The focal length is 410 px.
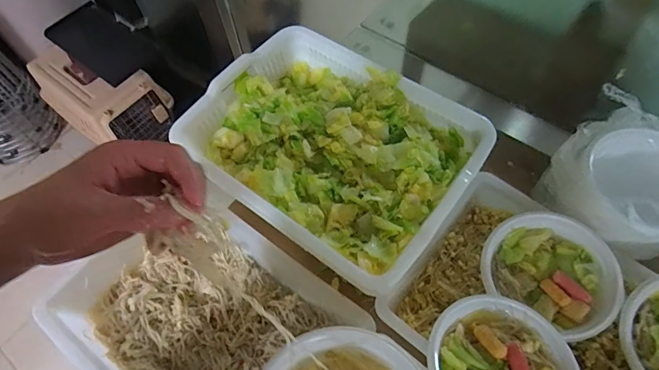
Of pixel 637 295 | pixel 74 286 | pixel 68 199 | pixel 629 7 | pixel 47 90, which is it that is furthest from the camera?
pixel 47 90

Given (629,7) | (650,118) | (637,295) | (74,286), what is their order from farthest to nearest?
(629,7), (74,286), (650,118), (637,295)

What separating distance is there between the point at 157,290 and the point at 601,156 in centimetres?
71.9

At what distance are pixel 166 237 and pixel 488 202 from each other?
21.48 inches

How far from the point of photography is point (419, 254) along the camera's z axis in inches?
21.22

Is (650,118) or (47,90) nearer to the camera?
(650,118)

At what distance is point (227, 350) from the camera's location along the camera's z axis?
1.993 feet

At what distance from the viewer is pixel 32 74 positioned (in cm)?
187.2

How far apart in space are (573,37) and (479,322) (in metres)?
0.728

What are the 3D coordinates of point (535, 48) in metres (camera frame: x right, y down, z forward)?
(0.473, -0.316, 0.951)

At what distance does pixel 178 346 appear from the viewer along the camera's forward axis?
60.6 centimetres

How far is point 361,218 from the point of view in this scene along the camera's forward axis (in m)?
0.603

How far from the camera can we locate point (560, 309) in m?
0.539

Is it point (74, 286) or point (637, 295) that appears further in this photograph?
point (74, 286)

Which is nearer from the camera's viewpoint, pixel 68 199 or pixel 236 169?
pixel 68 199

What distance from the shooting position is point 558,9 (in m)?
0.887

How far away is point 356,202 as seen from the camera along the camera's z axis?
0.605 metres

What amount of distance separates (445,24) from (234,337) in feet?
2.695

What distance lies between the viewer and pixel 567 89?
98.2 centimetres

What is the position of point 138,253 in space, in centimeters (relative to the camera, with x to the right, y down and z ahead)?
(-31.6, 11.2, 68.1)

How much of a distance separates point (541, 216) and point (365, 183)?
0.838 ft

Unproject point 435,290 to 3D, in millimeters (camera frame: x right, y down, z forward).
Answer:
(161, 159, 624)

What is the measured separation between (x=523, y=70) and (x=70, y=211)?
1.008 meters
